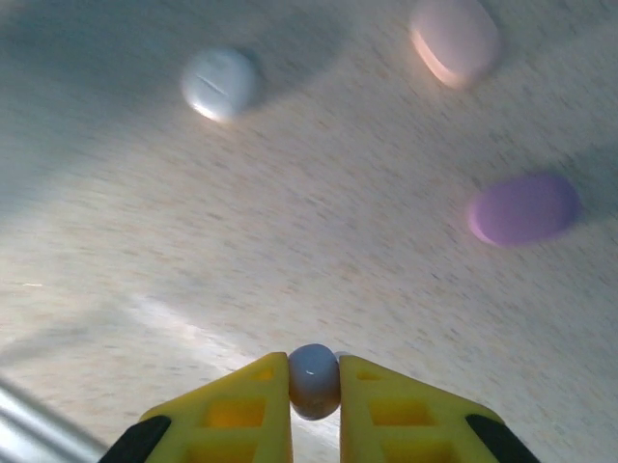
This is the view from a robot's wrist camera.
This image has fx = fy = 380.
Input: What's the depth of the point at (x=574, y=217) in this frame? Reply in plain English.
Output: Around 21.6 centimeters.
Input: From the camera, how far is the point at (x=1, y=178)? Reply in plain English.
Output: Roughly 29.7 centimeters from the viewpoint.
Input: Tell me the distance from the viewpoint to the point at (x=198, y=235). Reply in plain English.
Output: Depth: 27.3 centimeters.
